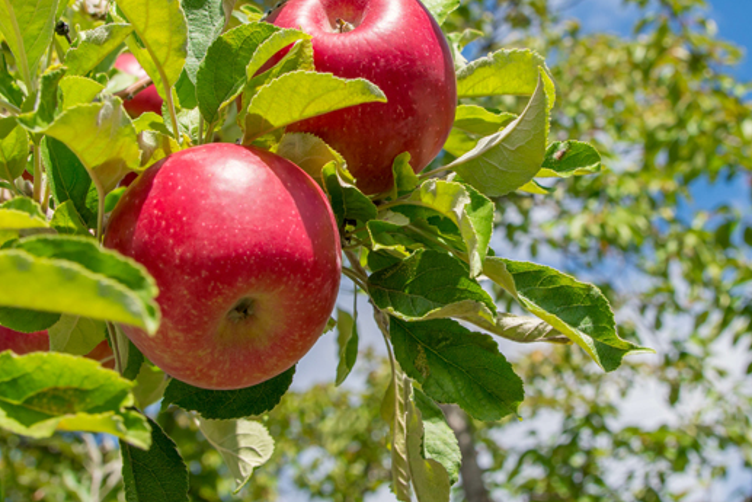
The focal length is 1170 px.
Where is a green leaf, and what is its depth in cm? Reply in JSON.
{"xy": [44, 287], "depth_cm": 31.8}
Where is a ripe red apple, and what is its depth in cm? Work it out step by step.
Position in the image: (230, 262)
Edges: (204, 146), (256, 381)
Span in pixels = √((256 - 204)² + (381 - 146)²) = 241 px
True span ≈ 9.0 cm
Distance from the camera = focal length × true span / span in pixels = 1170 × 9.0 / 241 = 43.7 cm
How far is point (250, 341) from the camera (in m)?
0.450
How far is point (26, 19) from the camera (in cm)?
45.2
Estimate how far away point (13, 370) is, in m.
0.354
